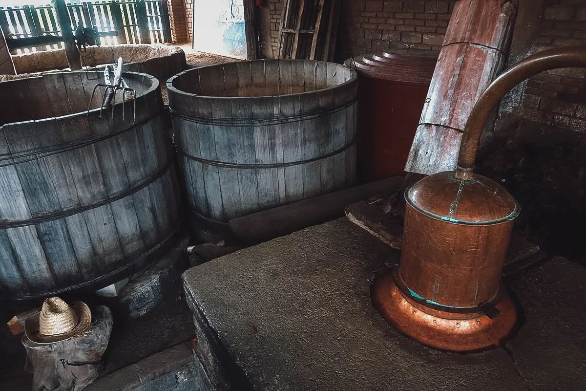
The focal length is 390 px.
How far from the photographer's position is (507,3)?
2295mm

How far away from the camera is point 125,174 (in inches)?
106

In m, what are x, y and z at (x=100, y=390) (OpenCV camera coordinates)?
(-1.26, 1.28, 2.54)

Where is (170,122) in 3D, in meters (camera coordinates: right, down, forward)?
(-1.16, -0.69, 3.68)

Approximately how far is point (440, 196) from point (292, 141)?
5.40ft

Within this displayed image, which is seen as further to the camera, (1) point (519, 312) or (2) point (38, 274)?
(2) point (38, 274)

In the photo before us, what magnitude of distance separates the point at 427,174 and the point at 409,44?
3905mm

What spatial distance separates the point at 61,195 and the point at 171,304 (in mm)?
1231

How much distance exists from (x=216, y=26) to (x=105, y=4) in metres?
6.37

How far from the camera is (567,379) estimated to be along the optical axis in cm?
153

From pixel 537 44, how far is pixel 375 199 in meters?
2.02

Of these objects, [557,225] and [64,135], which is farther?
[557,225]

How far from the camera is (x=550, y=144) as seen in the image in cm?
325

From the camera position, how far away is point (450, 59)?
2416 millimetres

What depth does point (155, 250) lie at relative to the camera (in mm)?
3094

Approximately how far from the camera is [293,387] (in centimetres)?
157

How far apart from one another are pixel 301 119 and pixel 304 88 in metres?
1.45

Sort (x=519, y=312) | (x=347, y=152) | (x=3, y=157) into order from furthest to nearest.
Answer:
1. (x=347, y=152)
2. (x=3, y=157)
3. (x=519, y=312)

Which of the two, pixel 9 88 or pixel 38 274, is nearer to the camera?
pixel 38 274

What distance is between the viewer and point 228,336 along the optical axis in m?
1.82

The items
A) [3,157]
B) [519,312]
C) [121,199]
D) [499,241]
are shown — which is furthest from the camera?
[121,199]

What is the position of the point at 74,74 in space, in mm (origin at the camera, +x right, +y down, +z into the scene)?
(-2098, -1160, 3723)

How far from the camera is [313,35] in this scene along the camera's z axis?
7145 millimetres
